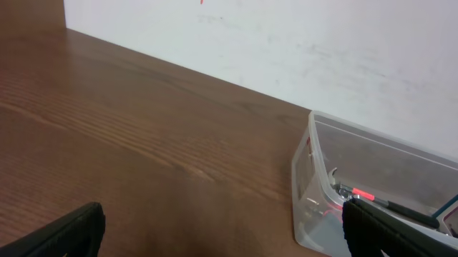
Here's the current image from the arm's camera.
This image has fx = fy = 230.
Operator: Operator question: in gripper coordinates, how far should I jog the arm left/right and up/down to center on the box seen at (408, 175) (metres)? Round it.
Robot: 0.31 metres right and 0.17 metres down
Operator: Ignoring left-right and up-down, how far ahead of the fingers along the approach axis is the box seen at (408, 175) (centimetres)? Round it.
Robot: approx. 25 centimetres
